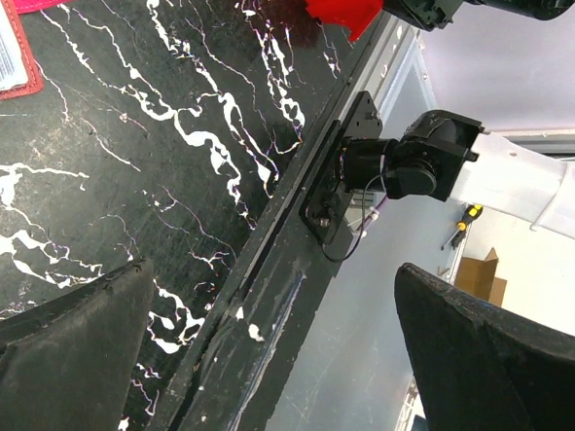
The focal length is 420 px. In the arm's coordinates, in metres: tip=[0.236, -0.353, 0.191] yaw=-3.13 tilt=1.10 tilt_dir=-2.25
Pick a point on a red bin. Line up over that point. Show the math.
Red bin: at (344, 1)
Spot straight below the gripper: (50, 223)
Offset right in the image ≈ 0.273 m
Offset up in the image ≈ 0.199 m
Image right, in the arm's axes = (cos(yaw), sin(yaw)) = (cos(-3.13), sin(-3.13)) = (-1.000, -0.012)
Image up, in the arm's axes = (-sin(yaw), cos(yaw)) = (0.012, -1.000)
Move = offset right × image right + offset up × image up = 0.273 × (-1.000, -0.012) + 0.199 × (0.012, -1.000) = (-0.271, -0.202) m
Target = tip + move = (0.236, -0.353) + (-0.271, -0.202) = (-0.035, -0.555) m
Length of the move = √((-0.271)² + (-0.202)²) = 0.338 m
Already lined up (within 0.02 m)? 0.338 ≥ 0.02, so no
